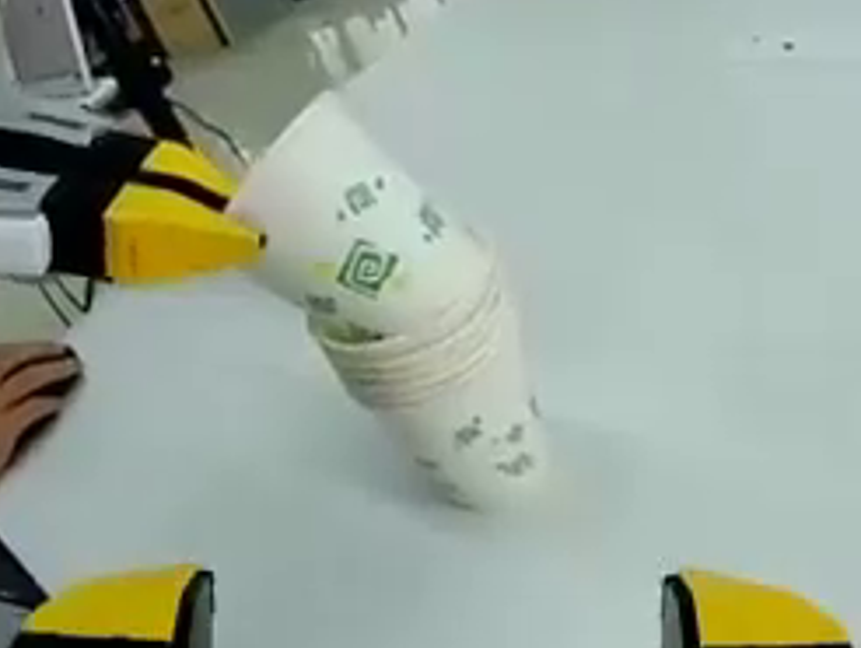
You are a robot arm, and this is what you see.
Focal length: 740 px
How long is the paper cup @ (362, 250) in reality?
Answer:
approximately 79 mm
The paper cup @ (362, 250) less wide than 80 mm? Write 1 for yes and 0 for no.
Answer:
1
